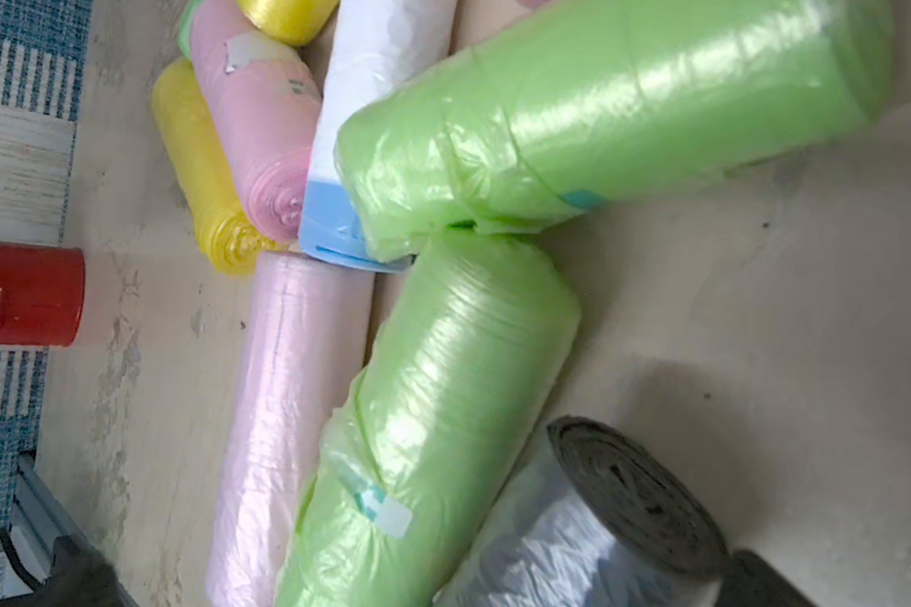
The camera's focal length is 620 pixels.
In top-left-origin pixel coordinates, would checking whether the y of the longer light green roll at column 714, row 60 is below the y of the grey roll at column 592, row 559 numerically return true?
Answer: yes
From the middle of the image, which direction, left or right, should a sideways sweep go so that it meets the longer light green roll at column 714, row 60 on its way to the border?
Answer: right
